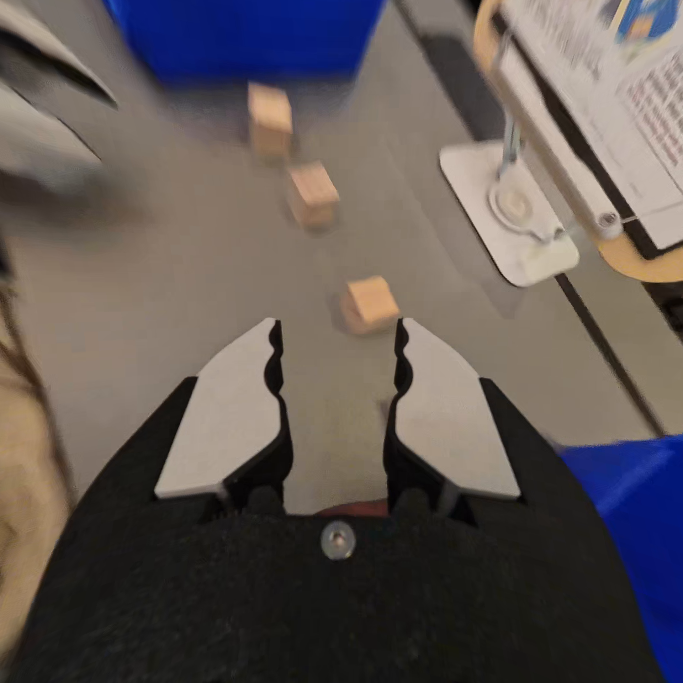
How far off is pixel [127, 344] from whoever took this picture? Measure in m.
0.238m
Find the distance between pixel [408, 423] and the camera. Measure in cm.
7.5cm
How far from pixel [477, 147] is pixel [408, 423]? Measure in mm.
525mm
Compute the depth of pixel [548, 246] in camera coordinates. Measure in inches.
16.7in
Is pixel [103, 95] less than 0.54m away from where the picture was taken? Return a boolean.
true
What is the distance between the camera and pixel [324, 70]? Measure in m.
0.387m
